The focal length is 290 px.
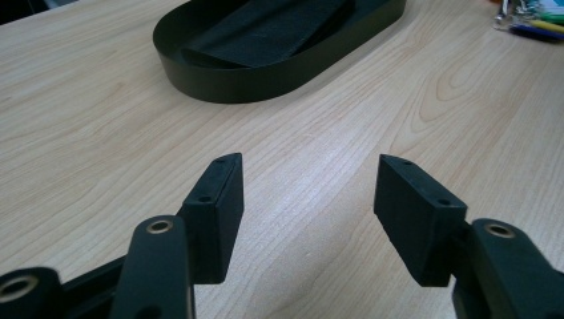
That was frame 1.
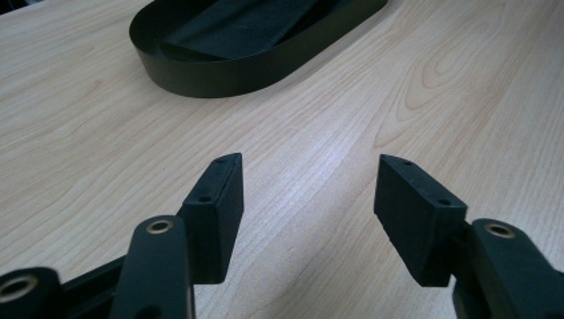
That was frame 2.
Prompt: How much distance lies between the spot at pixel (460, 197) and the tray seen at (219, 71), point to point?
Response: 0.171 m

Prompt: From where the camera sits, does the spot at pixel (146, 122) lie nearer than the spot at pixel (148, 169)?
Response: No

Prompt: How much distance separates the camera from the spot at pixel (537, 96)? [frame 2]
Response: 0.203 m

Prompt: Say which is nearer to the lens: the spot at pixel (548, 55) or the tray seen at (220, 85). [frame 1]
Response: The tray seen at (220, 85)

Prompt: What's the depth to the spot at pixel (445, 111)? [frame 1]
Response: 0.212 m

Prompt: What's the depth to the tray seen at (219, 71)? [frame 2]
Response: 0.205 m

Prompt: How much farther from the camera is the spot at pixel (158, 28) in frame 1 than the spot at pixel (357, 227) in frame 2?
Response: 0.106 m

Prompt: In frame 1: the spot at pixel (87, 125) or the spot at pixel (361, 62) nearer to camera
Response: The spot at pixel (87, 125)

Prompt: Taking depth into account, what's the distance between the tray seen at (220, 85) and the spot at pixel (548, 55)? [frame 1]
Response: 0.285 m

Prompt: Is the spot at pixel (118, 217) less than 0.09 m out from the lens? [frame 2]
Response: No

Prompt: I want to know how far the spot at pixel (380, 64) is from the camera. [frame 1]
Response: 0.256 m

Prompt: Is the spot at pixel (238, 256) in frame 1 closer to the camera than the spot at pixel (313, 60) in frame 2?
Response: Yes

